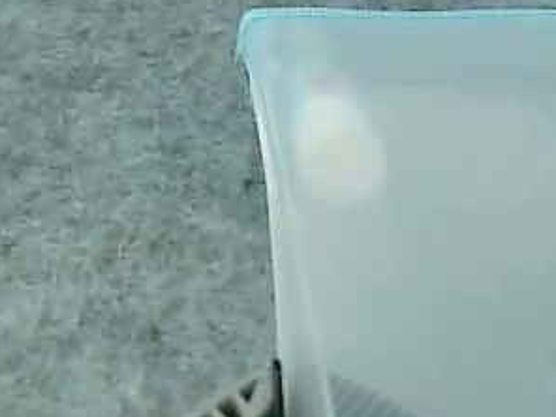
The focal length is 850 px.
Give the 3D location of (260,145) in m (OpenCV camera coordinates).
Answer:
(-0.005, -0.019, 0.258)

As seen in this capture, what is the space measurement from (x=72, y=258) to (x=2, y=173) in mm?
39

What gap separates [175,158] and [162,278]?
1.66 inches

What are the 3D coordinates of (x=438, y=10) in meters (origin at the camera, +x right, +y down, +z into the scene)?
(0.055, -0.068, 0.291)

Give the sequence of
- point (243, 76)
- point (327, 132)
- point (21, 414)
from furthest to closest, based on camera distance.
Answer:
point (243, 76), point (327, 132), point (21, 414)

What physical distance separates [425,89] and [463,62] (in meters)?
0.02

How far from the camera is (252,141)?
260 mm

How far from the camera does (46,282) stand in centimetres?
23.3

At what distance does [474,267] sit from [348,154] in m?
0.05

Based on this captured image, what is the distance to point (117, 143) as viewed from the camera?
26.2 cm

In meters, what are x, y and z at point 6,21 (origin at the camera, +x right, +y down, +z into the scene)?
(-0.088, -0.061, 0.297)

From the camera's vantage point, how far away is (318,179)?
225 millimetres

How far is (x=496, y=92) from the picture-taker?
9.82 inches

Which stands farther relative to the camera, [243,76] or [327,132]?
[243,76]

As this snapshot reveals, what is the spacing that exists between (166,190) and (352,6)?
0.317 ft

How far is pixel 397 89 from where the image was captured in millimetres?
251

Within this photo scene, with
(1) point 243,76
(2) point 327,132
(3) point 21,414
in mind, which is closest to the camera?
(3) point 21,414

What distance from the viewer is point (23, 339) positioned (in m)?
0.22

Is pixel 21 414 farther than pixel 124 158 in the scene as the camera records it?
No

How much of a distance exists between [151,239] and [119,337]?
0.03 m

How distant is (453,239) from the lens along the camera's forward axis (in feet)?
0.68

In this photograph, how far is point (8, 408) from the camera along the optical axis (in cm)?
21.1
